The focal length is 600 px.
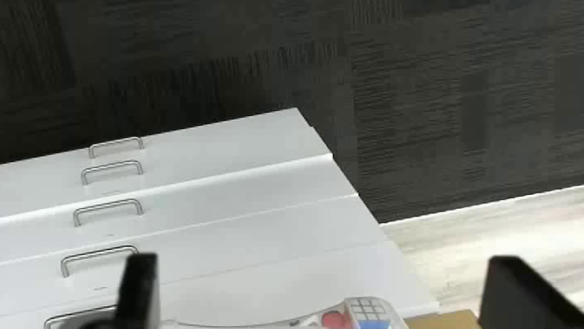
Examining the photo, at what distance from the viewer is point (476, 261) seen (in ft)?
5.73

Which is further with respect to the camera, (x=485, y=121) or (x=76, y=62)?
(x=485, y=121)

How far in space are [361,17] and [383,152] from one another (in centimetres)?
33.9

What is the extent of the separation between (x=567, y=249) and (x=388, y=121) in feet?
2.29

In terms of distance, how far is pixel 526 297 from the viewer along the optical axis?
0.482ft

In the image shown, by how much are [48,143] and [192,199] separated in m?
0.55

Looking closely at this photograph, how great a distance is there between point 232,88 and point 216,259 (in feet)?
2.21

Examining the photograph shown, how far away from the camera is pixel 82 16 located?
1264mm

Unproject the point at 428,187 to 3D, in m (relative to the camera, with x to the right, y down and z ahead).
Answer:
(0.347, 0.064, 1.627)

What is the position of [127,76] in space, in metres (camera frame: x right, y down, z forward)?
(-0.369, -0.197, 1.335)

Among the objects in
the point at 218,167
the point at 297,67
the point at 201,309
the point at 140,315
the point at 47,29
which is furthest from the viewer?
the point at 297,67

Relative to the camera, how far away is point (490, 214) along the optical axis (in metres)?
1.70

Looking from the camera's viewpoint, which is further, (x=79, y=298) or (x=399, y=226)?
(x=399, y=226)

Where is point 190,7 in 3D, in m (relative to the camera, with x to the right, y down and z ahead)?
(-0.221, -0.335, 1.310)

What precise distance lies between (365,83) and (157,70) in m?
0.49

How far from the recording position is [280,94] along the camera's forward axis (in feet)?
4.70

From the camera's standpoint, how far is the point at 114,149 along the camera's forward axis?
1.22 meters

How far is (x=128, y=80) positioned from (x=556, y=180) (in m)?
1.14

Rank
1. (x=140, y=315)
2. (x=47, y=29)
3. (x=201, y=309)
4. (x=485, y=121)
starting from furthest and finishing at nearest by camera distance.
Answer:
(x=485, y=121) → (x=47, y=29) → (x=201, y=309) → (x=140, y=315)

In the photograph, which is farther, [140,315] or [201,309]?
[201,309]

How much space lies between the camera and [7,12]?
1226 millimetres

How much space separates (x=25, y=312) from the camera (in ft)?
2.39

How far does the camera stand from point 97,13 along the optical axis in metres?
1.27
